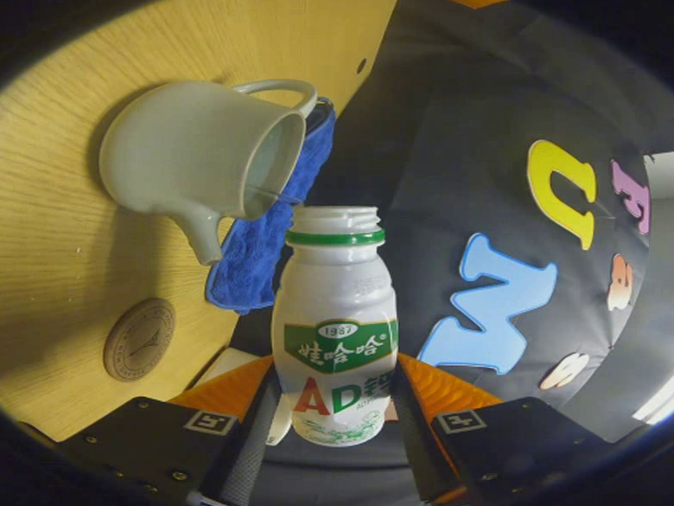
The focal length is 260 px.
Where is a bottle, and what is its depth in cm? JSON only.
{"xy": [334, 315], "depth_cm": 9.7}
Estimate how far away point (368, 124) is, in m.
0.45
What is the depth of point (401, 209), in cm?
44.8
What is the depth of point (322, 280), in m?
0.10
